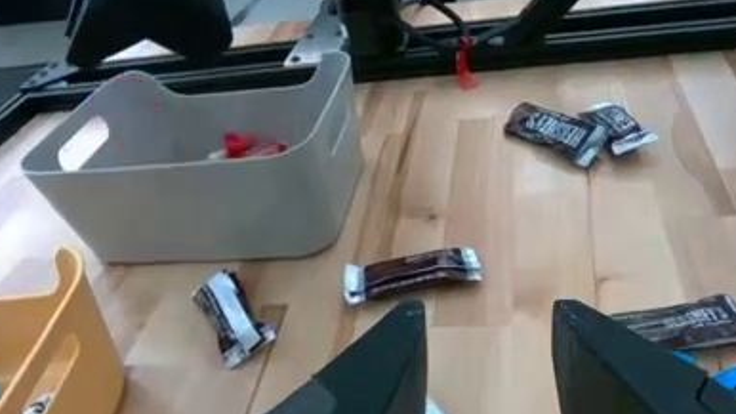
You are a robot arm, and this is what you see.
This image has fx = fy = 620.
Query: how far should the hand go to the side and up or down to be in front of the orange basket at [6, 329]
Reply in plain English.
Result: To line the gripper up with the orange basket at [6, 329], it should move 24.3 cm left and 11.5 cm down.
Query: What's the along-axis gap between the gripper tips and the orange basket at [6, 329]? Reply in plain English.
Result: The approach depth from the fingertips to the orange basket at [6, 329] is about 19.4 cm.
